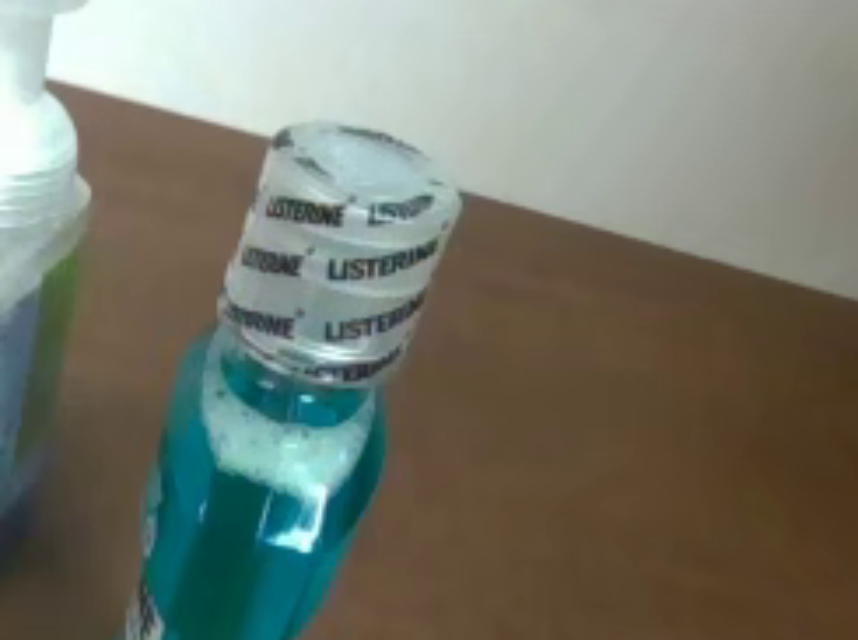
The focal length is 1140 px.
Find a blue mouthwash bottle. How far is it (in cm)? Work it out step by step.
Pixel: (274, 438)
Endpoints: (144, 500), (343, 559)
Size in pixels = √((343 − 144)² + (559 − 500)²) = 208 px
True size ≈ 3.6 cm
Depth = focal length × true size ÷ size in pixels = 1140 × 3.6 ÷ 208 = 19.7 cm
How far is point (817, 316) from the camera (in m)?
0.632
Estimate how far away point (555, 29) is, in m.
0.582
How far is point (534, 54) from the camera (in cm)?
58.9
